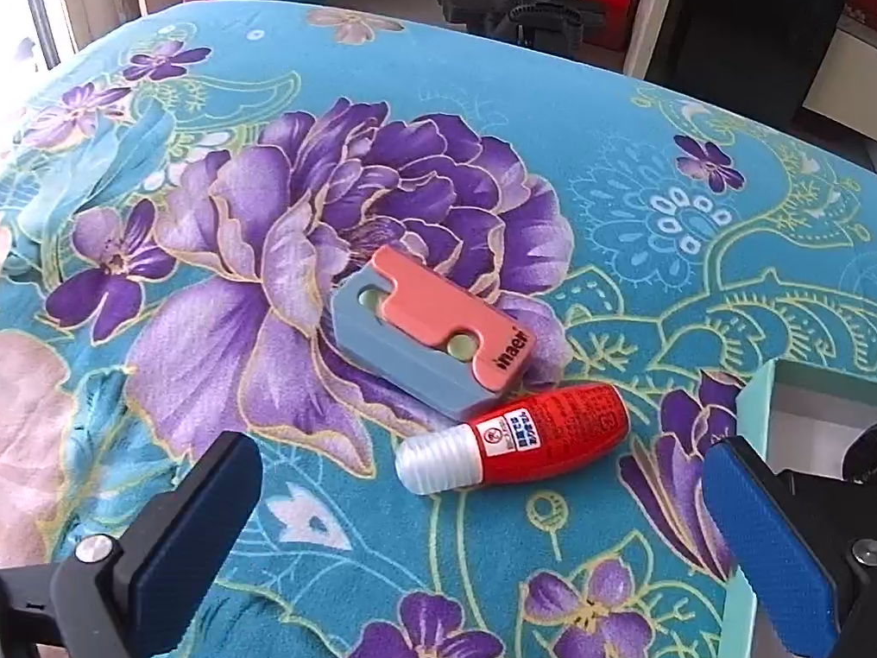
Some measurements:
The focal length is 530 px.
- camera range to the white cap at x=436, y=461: 15 cm
